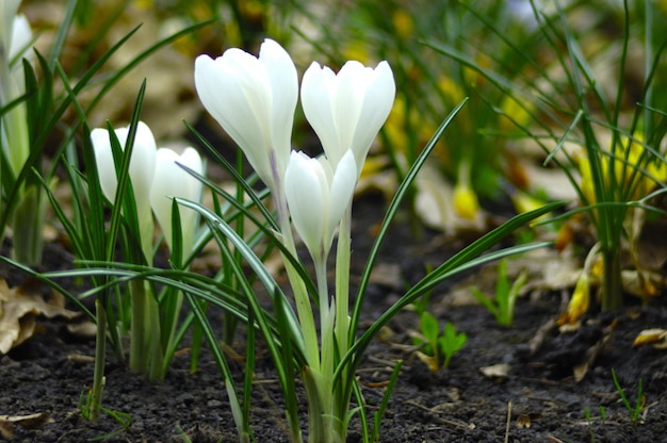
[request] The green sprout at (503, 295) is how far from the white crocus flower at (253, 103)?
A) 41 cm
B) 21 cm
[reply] B
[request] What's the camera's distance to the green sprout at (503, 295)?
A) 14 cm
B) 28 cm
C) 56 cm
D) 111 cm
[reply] C
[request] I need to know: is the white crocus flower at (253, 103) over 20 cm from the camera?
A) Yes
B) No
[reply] A
